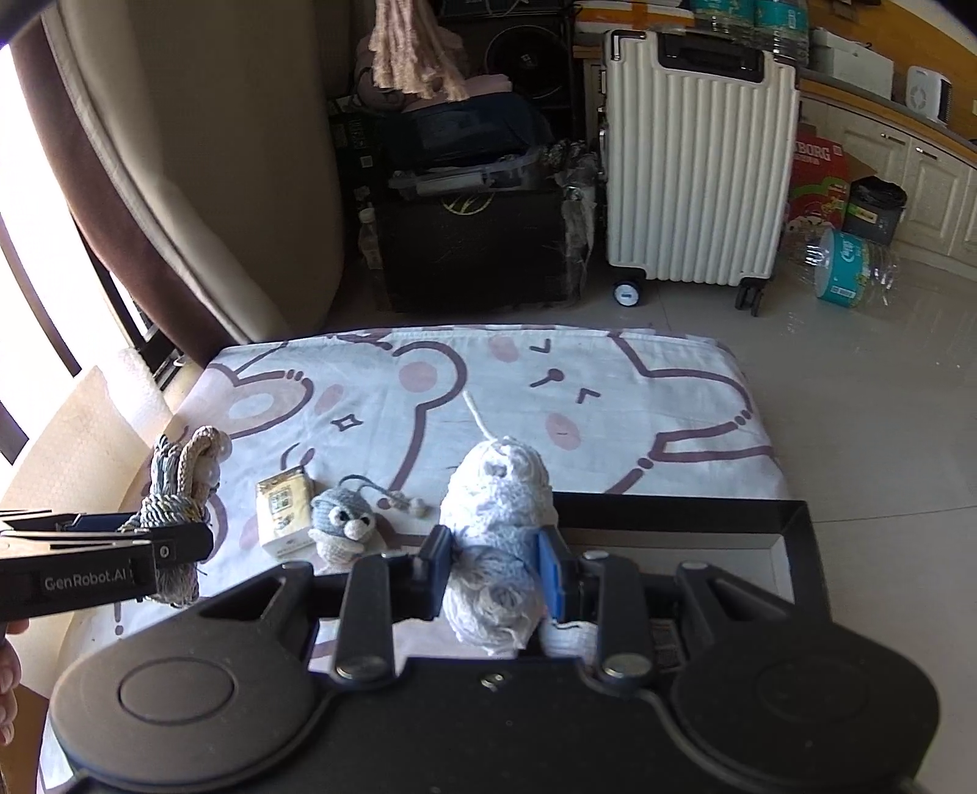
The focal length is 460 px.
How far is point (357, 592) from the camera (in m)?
0.08
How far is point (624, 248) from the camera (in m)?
0.79
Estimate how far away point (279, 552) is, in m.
0.35
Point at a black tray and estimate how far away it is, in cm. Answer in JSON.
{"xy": [788, 531], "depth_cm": 28.6}
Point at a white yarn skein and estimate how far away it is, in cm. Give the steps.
Pixel: (497, 507)
Edges: (476, 646), (511, 438)
Size in the image = √((511 - 476)² + (646 - 438)²) = 211 px
True size ≈ 7.0 cm
Depth = focal length · true size / size in the image = 460 · 7.0 / 211 = 15.3 cm
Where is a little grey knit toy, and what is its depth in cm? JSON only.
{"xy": [343, 524], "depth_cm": 32.3}
